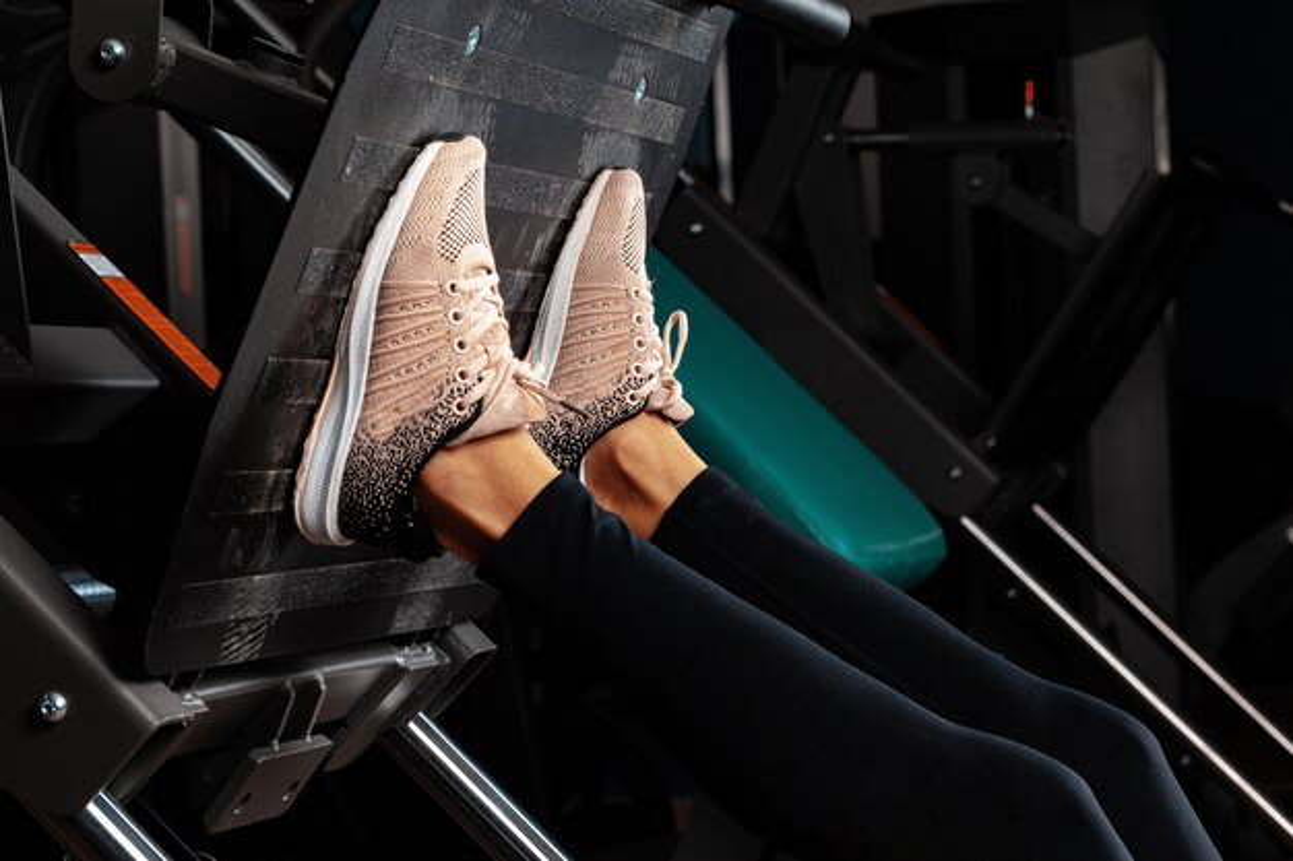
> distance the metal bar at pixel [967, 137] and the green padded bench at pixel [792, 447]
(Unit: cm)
Approx. 55.7 cm.
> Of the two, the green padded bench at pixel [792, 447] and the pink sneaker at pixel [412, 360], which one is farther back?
The green padded bench.
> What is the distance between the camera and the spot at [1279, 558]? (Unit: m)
Approx. 3.148 m.
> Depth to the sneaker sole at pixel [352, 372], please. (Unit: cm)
Approx. 160.9 cm.
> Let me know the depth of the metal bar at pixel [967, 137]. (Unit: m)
Approx. 3.081 m.
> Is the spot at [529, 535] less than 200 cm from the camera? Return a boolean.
True
